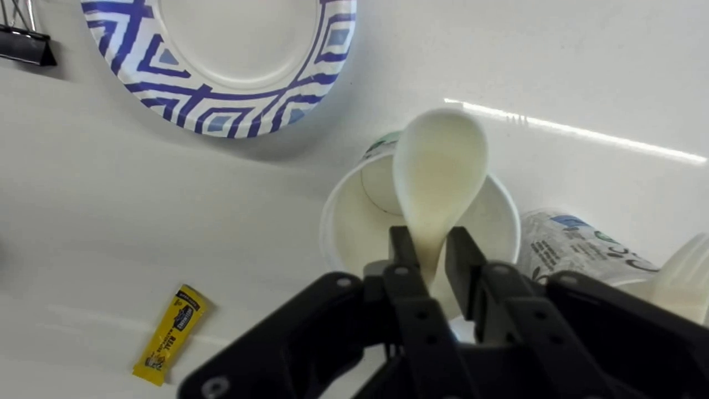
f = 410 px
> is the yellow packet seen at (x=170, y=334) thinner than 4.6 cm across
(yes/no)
yes
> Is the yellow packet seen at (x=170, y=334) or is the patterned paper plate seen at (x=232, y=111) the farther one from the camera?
the yellow packet
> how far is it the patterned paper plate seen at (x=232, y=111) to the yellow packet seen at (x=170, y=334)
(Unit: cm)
roughly 20.4 cm
